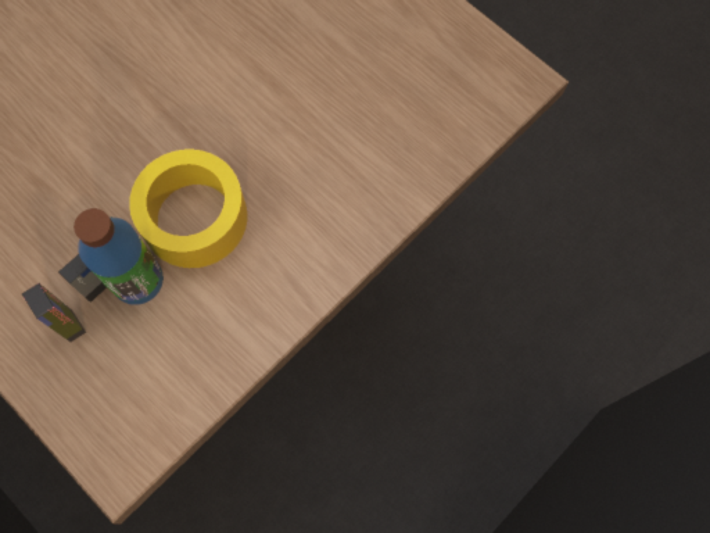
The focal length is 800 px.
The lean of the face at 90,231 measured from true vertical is 90°.
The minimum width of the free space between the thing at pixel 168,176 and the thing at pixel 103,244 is 0.5 centimeters.
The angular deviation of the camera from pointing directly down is 19°.
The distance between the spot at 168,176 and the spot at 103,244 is 15.2 centimeters.
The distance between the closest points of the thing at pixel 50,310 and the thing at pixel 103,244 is 4.2 centimeters.
